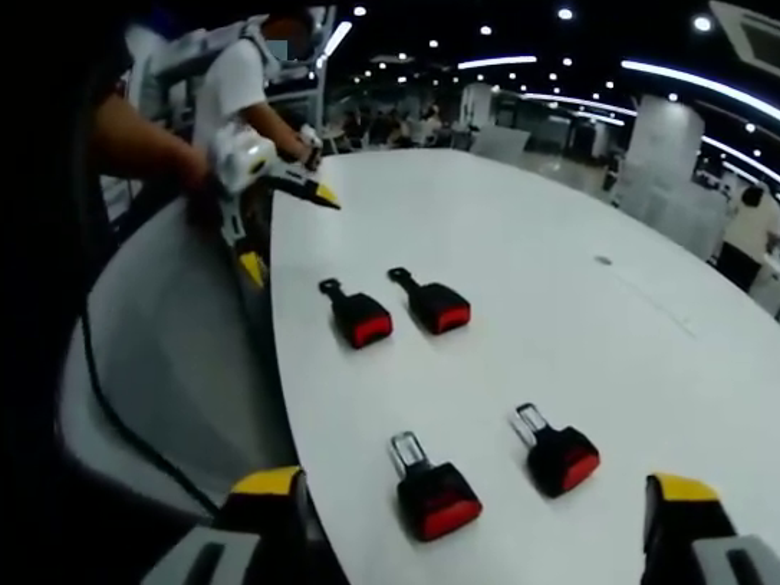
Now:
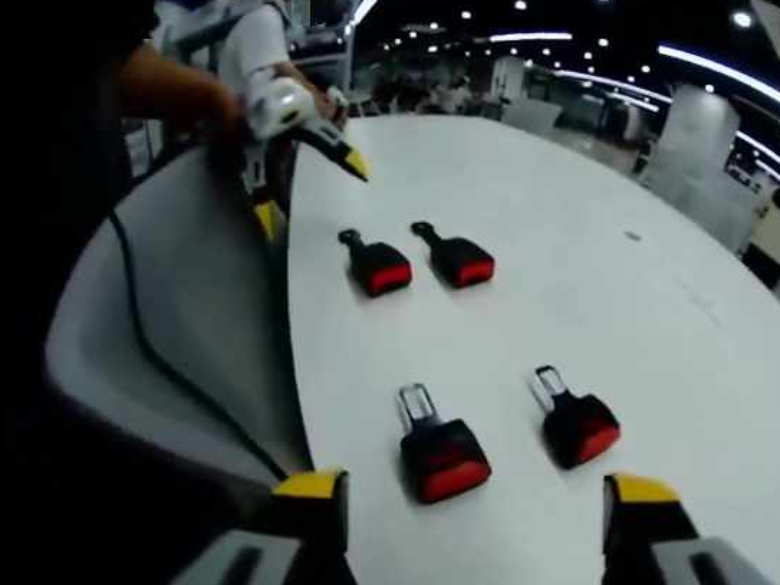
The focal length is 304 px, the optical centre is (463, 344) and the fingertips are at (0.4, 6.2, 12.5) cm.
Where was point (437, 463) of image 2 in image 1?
[431, 504]
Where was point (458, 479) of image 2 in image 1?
[453, 517]
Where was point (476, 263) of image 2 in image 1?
[453, 309]
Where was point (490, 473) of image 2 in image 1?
[481, 509]
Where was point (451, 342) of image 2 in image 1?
[435, 388]
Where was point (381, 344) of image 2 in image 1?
[369, 395]
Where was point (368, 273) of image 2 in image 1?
[351, 325]
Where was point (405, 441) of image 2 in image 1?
[401, 487]
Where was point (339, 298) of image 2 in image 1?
[325, 349]
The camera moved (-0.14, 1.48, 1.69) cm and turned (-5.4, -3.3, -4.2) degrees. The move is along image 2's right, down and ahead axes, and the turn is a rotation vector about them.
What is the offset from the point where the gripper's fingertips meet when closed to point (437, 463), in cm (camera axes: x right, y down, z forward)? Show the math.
In image 1: (431, 504)
Lens distortion: too large to triangulate
Depth ≈ 17.3 cm
Right of the camera ≈ -1.5 cm
Down from the camera ≈ 7.2 cm
Offset = (right, down, depth) − fingertips = (-1.5, 7.2, 17.3) − (0.4, 6.2, 12.5) = (-1.9, 1.0, 4.8) cm
Between the fingers? no
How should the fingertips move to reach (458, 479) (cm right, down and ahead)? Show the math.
In image 1: (453, 517)
Lens distortion: too large to triangulate
Depth ≈ 17.5 cm
Right of the camera ≈ -0.3 cm
Down from the camera ≈ 8.3 cm
Offset = (right, down, depth) − fingertips = (-0.3, 8.3, 17.5) − (0.4, 6.2, 12.5) = (-0.7, 2.1, 5.0) cm
Between the fingers? no
